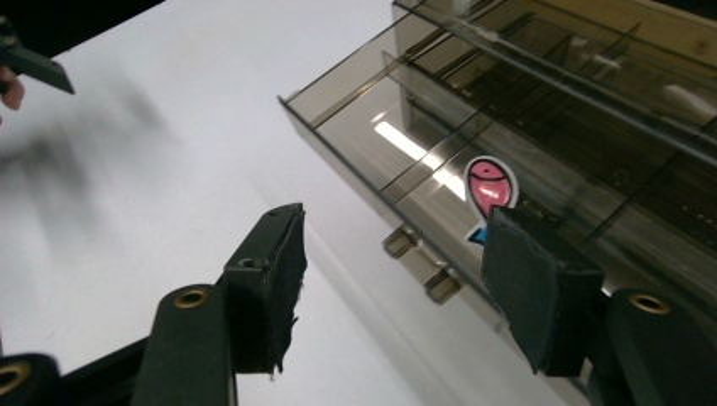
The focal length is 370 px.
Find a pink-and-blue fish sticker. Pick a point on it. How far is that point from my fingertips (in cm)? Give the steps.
Where the fingertips would meet: at (387, 224), depth ≈ 11.2 cm
Pink-and-blue fish sticker: at (491, 181), depth ≈ 16.8 cm
Ahead = object depth - fingertip depth = 16.8 - 11.2 = 5.6 cm
Right of the fingertips ≈ 5.2 cm
Down from the fingertips ≈ -1.6 cm
Total distance = √(ahead² + right² + down²) = √(5.6² + 5.2² + (-1.6)²) = 7.8 cm
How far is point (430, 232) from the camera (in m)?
0.239
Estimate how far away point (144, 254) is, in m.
0.275
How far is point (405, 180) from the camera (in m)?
0.265
